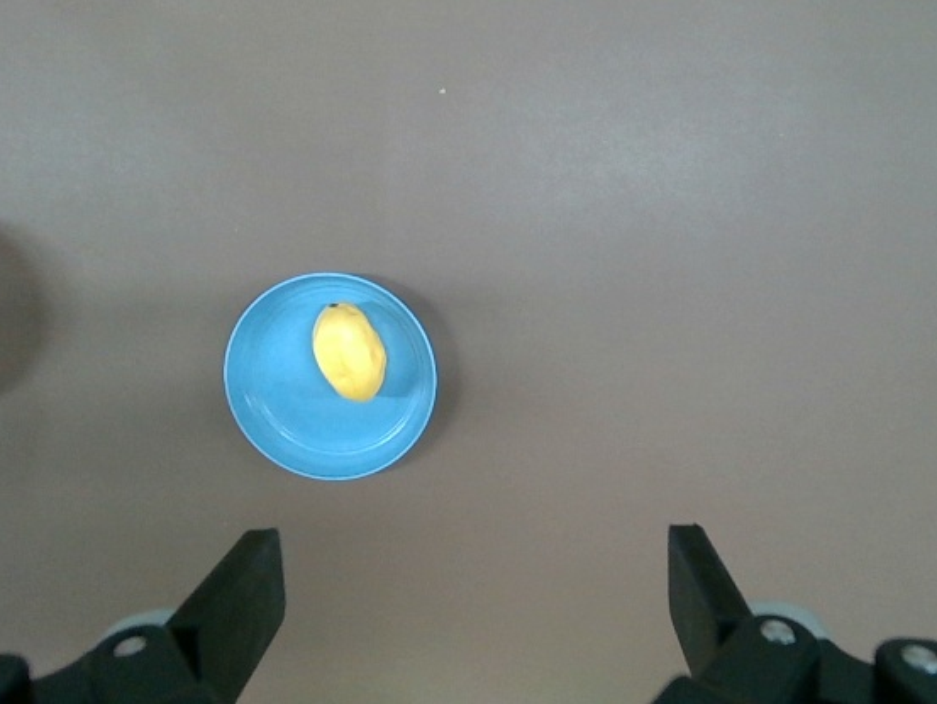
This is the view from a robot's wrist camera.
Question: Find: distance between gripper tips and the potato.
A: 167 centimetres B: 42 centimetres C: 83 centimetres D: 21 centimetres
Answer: B: 42 centimetres

